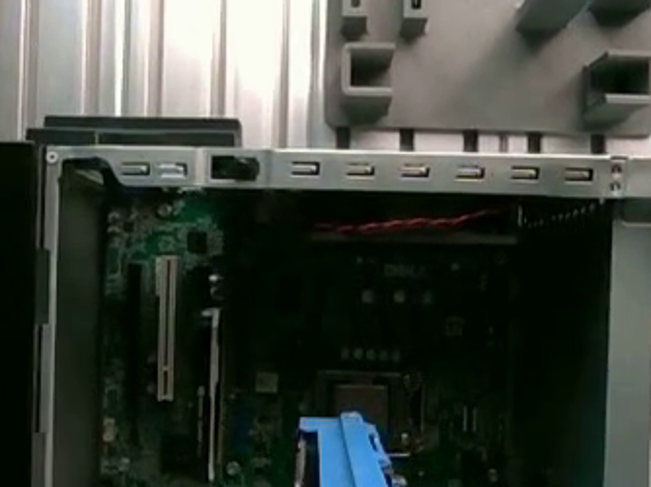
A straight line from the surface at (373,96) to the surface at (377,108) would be 2.2 cm long.
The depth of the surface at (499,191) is 31.2 cm.
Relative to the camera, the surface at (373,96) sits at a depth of 44.4 cm.
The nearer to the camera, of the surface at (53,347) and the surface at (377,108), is the surface at (53,347).
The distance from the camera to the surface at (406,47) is 48.1 cm.
